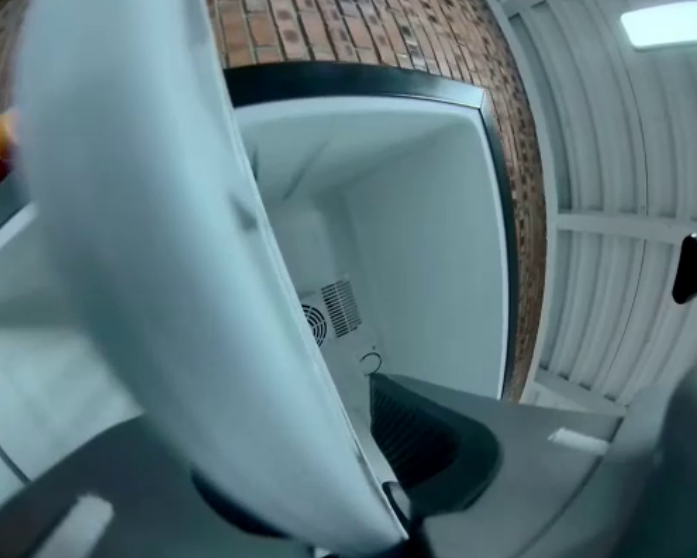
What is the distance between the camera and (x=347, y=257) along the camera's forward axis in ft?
1.00

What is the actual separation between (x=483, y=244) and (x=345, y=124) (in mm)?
129

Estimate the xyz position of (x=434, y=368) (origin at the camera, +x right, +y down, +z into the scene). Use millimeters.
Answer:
(112, 117, 256)

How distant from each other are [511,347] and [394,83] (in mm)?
233

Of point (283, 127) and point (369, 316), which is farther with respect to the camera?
point (369, 316)

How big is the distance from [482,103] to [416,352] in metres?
0.29

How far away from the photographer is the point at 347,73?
2.90 inches

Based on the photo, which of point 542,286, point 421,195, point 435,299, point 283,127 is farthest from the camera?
point 542,286

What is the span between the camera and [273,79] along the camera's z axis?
0.06m

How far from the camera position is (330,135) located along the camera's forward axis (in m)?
0.10

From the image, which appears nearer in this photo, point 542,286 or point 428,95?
point 428,95

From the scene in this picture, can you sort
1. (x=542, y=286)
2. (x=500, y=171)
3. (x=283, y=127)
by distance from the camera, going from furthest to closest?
(x=542, y=286) → (x=500, y=171) → (x=283, y=127)

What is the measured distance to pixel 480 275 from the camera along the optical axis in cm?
15.7

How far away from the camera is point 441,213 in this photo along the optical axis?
0.538 ft

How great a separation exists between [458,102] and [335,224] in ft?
0.69

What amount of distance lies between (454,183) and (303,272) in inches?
8.21

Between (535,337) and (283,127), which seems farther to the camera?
(535,337)

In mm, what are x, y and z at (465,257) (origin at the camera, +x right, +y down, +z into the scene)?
(97, -18, 163)

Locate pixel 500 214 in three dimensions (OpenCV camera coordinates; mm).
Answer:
(111, -46, 131)

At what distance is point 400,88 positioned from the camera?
86mm

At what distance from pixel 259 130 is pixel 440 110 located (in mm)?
104

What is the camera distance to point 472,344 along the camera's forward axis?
0.19 m

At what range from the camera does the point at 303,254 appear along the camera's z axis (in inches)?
10.91
